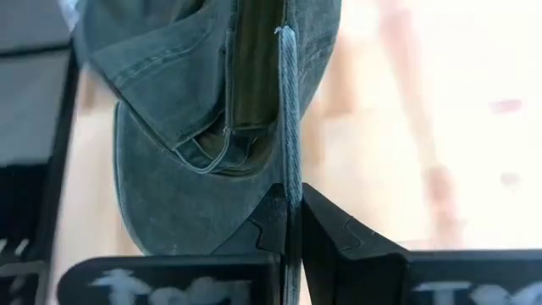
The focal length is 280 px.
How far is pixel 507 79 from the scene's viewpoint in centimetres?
29.0

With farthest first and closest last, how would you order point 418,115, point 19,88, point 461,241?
point 19,88, point 418,115, point 461,241

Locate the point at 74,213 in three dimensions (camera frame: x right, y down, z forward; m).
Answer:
(-0.202, 0.065, 0.284)

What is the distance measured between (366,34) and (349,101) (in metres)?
0.092

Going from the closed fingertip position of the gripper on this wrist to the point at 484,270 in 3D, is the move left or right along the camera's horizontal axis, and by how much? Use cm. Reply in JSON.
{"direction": "right", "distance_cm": 1.6}

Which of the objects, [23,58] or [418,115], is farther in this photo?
[23,58]

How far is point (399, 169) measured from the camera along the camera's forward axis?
270 mm

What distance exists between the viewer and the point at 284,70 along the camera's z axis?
0.311ft

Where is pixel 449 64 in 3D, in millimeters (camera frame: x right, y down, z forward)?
(199, -95, 301)

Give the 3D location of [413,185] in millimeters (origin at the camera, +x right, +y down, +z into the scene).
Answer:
(140, 33, 264)

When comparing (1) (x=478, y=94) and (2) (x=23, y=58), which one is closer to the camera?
(1) (x=478, y=94)

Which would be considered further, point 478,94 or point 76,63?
point 76,63

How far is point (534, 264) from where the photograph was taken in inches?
1.35

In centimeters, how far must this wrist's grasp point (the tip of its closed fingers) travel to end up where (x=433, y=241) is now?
20.4

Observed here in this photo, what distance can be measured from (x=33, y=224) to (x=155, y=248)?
0.505 feet

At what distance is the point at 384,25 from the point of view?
325mm

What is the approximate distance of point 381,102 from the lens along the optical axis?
11.59 inches

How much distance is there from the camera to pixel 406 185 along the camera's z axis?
26.5 centimetres

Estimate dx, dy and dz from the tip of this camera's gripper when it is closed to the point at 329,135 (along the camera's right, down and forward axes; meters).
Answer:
(0.052, -0.035, 0.179)

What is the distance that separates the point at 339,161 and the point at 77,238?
0.275 metres

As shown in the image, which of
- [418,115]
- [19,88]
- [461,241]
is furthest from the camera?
[19,88]

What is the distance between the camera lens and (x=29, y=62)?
1.165 ft

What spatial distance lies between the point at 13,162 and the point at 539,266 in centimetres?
42.4

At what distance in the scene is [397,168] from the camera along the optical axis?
0.888 feet

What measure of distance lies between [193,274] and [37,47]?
1.542 feet

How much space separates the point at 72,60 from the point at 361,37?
0.363 meters

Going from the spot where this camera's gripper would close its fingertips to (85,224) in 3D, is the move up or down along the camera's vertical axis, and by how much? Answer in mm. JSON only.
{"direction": "down", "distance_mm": 56}
